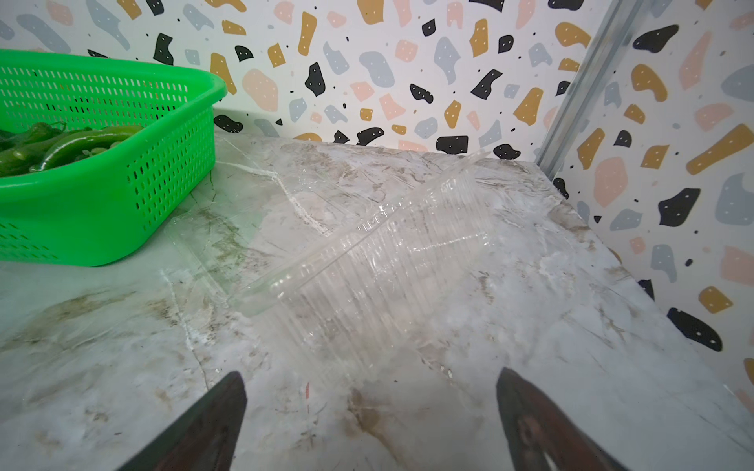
How far away is the pepper at pixel (x=72, y=146) from the hand's fingertips? (Unit: meters)
Answer: 0.376 meters
From the fingertips, how would one move along the gripper's axes to arrive at the green basket at pixel (x=82, y=213)? (Unit: meters)
Answer: left 0.210 meters, then up 0.015 meters, then forward 0.112 meters
